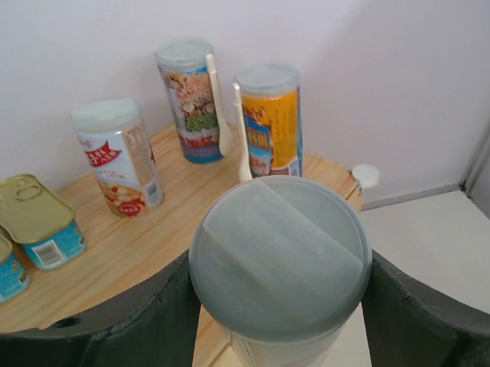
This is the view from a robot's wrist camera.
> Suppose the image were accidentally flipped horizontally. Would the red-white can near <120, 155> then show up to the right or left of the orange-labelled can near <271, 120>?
right
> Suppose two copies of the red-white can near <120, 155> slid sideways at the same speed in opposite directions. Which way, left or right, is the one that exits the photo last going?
right
